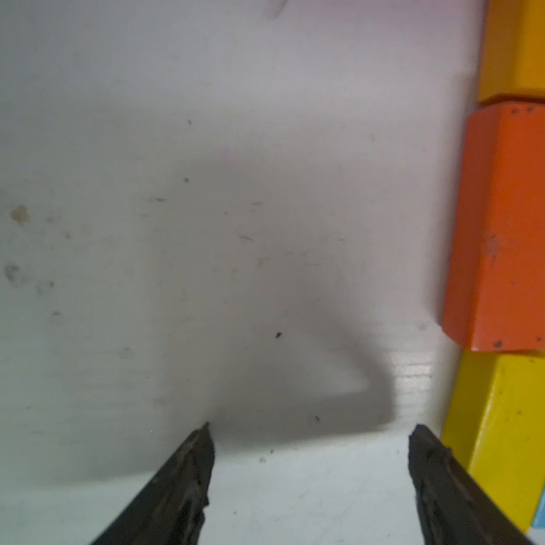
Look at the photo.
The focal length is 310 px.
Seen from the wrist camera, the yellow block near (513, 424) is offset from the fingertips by 2.3 in to the right.
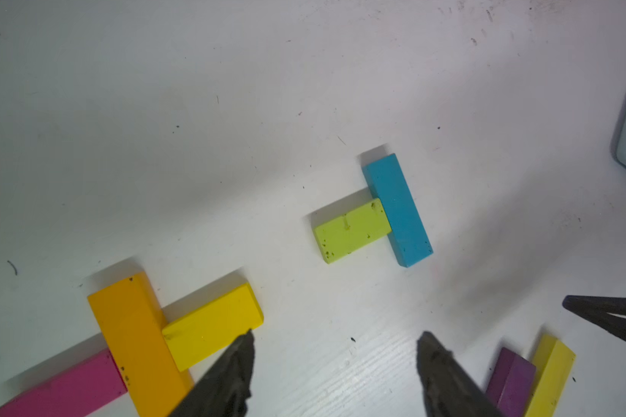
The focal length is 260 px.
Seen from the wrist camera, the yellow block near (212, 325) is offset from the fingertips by 3.4 in to the left.
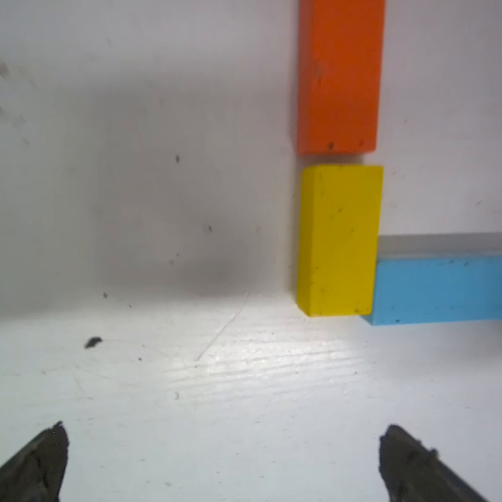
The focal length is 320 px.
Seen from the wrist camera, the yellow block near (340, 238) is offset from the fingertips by 1.9 in to the right.
